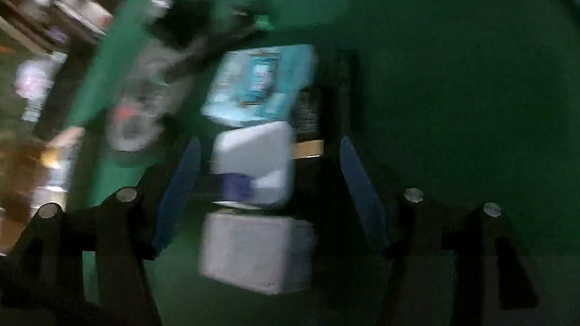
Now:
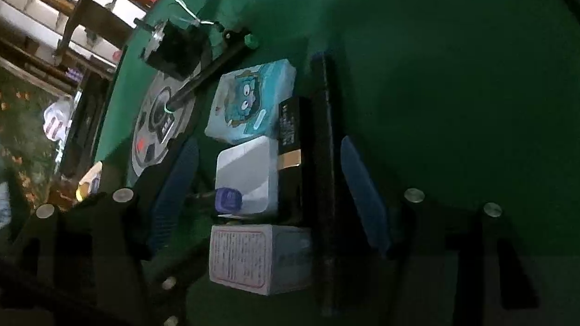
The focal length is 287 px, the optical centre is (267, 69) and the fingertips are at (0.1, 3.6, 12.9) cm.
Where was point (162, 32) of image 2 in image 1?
[171, 0]
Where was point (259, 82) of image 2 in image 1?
[278, 64]
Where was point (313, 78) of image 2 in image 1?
[337, 68]
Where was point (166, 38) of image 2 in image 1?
[174, 6]
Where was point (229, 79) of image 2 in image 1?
[238, 57]
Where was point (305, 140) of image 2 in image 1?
[325, 130]
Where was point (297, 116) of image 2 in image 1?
[319, 105]
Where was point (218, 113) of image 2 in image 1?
[222, 91]
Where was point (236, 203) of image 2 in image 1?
[241, 190]
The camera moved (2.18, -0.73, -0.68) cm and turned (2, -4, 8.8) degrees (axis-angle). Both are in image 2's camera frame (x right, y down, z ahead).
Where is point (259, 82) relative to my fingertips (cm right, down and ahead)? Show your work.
In image 1: (278, 64)
Lens distortion: small
Without the rotation = (278, 64) rotated by (-2, 4, -8.8) degrees = (298, 71)
Shift in x = 298 − 259 = 39 px
Pixels from centre = 298 − 267 = 31 px
Depth = (focal length × move right − pixels from centre × move ahead) / shift = (287 × 2.18 − 31 × (-0.68)) / 39 = (625.66 − (-21.08)) / 39 = 646.74 / 39 = 16.6 cm
Right of the camera = (x − centre x) × depth / focal length = (259 − 267) × 16.6 / 287 = -0.5 cm
Down from the camera = (y − centre y) × depth / focal length = (82 − 69) × 16.6 / 287 = 0.8 cm
Offset = (right, down, depth) − fingertips = (-0.5, 0.8, 16.6) − (0.1, 3.6, 12.9) = (-0.6, -2.8, 3.7) cm
Between the fingers? no
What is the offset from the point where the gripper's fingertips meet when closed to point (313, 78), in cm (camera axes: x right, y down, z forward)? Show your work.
In image 1: (337, 68)
Lens distortion: small
Without the rotation = (337, 68) rotated by (-2, 4, -8.8) degrees = (358, 66)
Shift in x = 358 − 313 = 45 px
Pixels from centre = 358 − 267 = 91 px
Depth = (focal length × move right − pixels from centre × move ahead) / shift = (287 × 2.18 − 91 × (-0.68)) / 45 = (625.66 − (-61.88)) / 45 = 687.54 / 45 = 15.3 cm
Right of the camera = (x − centre x) × depth / focal length = (313 − 267) × 15.3 / 287 = 2.5 cm
Down from the camera = (y − centre y) × depth / focal length = (78 − 69) × 15.3 / 287 = 0.5 cm
Offset = (right, down, depth) − fingertips = (2.5, 0.5, 15.3) − (0.1, 3.6, 12.9) = (2.4, -3.1, 2.4) cm
Between the fingers? no
